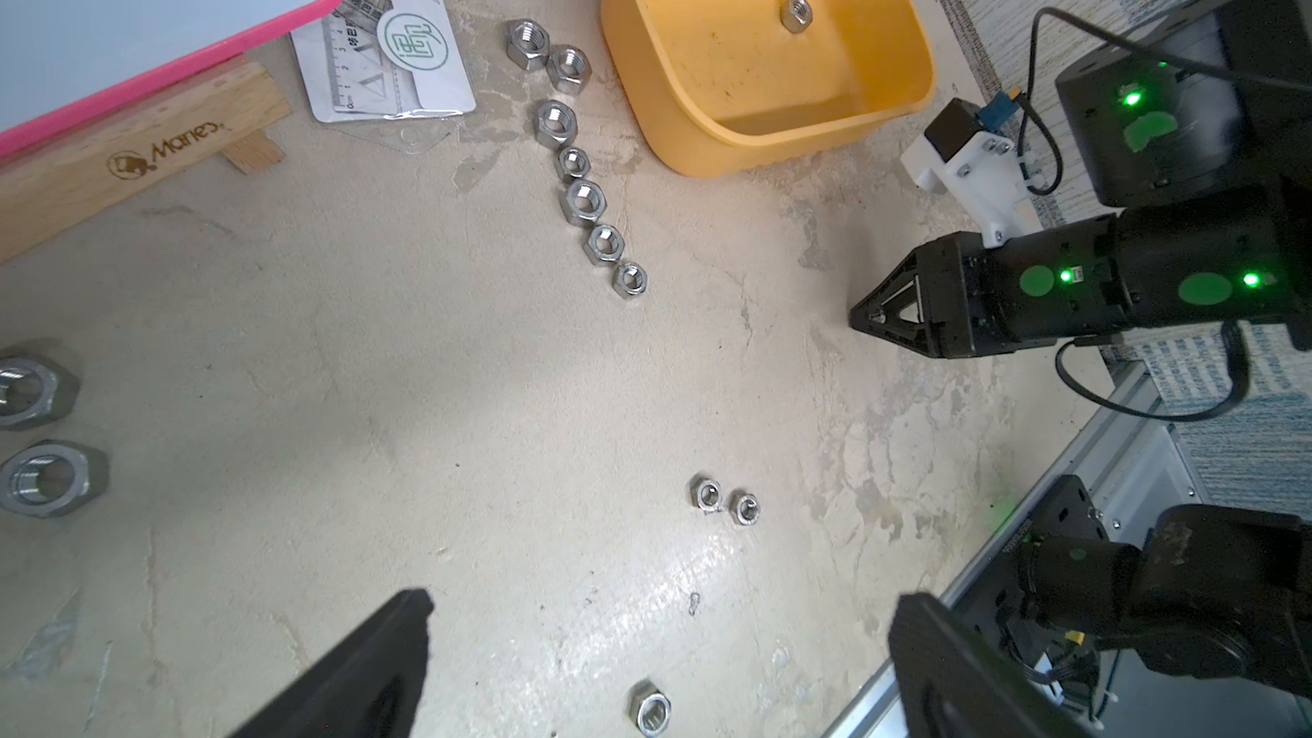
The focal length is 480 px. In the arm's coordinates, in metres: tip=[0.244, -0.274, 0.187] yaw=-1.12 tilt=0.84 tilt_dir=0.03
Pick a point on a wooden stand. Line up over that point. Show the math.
Wooden stand: at (209, 114)
Going straight down, the gripper lands at: (532, 538)
Offset right in the picture: about -0.137 m
Offset up in the picture: about 0.146 m
Picture right, in the arm's axes = (cos(yaw), sin(yaw)) = (cos(-1.12), sin(-1.12)) = (0.436, -0.900)
Picture up, in the arm's axes = (-sin(yaw), cos(yaw)) = (0.900, 0.436)
Move = offset right * picture right + offset up * picture up = -0.137 * (0.436, -0.900) + 0.146 * (0.900, 0.436) = (0.072, 0.187) m
Goal = tip + move = (0.244, -0.274) + (0.072, 0.187) = (0.316, -0.087) m
Length of the move = sqrt(0.072^2 + 0.187^2) = 0.200 m
Lined up to begin with (within 0.02 m)? 0.200 >= 0.02, so no
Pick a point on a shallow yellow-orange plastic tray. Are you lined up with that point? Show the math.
Shallow yellow-orange plastic tray: at (745, 93)
Going straight down, the gripper lands at: (532, 538)
Offset right in the picture: about 0.129 m
Offset up in the picture: about 0.285 m
Picture right, in the arm's axes = (cos(yaw), sin(yaw)) = (cos(-1.12), sin(-1.12)) = (0.436, -0.900)
Picture up, in the arm's axes = (-sin(yaw), cos(yaw)) = (0.900, 0.436)
Move = offset right * picture right + offset up * picture up = 0.129 * (0.436, -0.900) + 0.285 * (0.900, 0.436) = (0.313, 0.008) m
Goal = tip + move = (0.244, -0.274) + (0.313, 0.008) = (0.557, -0.266) m
Length of the move = sqrt(0.313^2 + 0.008^2) = 0.313 m
Lined up (within 0.02 m)? 0.313 >= 0.02, so no
